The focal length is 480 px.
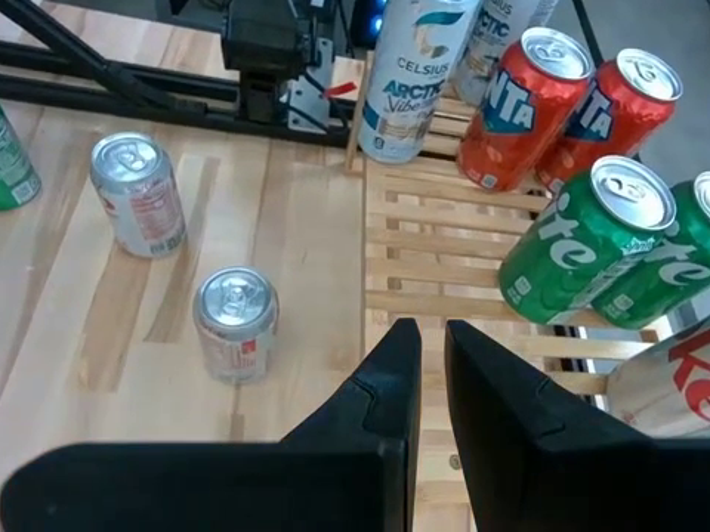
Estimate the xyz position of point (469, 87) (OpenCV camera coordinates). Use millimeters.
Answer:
(109, -169, 447)

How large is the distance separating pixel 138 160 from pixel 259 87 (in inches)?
7.84

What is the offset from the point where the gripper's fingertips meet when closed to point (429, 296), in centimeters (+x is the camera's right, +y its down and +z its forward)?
(3.5, 0.4, 23.9)

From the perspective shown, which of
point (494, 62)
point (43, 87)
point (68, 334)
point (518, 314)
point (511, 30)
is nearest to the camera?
point (518, 314)

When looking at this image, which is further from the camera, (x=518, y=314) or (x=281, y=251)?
(x=281, y=251)

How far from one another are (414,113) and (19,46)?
1.732ft

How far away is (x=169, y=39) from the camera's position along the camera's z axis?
67.9 centimetres

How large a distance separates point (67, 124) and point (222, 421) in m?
0.393

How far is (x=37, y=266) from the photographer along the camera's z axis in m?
0.487

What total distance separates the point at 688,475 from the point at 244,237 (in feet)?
1.742

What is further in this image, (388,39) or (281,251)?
(281,251)

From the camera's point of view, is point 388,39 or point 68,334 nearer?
point 388,39

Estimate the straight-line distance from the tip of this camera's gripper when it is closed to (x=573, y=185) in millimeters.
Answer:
205

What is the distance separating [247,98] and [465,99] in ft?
0.868

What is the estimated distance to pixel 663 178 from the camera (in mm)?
2017

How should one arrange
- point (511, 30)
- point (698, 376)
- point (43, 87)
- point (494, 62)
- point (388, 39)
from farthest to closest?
1. point (43, 87)
2. point (494, 62)
3. point (511, 30)
4. point (388, 39)
5. point (698, 376)

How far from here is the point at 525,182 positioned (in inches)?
16.38

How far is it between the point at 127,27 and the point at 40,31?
0.194 m

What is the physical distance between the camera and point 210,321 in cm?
36.4

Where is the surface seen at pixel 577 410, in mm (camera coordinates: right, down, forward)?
(31, 20, 64)

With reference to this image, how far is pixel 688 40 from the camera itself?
8.910ft

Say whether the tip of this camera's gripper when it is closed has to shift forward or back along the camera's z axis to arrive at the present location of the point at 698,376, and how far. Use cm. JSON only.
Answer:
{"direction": "forward", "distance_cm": 13.8}

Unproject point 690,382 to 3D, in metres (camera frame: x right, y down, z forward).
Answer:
(0.187, 0.065, 0.252)

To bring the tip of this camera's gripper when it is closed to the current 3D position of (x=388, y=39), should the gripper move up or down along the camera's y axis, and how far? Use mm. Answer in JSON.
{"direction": "up", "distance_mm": 168}

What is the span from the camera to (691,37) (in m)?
2.746

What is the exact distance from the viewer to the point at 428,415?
0.992 feet

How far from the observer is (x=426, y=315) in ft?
1.113
